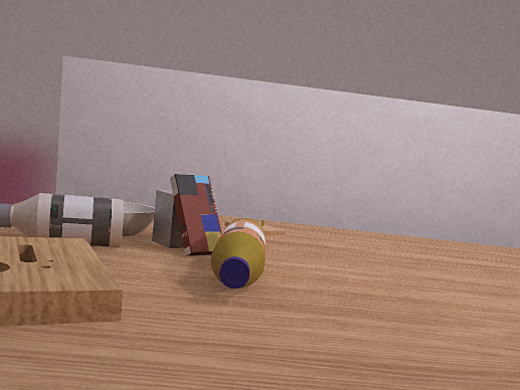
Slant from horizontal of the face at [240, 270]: 90 deg
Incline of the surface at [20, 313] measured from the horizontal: 90 deg
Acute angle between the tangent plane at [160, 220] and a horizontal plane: 90 deg
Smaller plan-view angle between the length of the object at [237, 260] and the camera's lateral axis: 89 deg
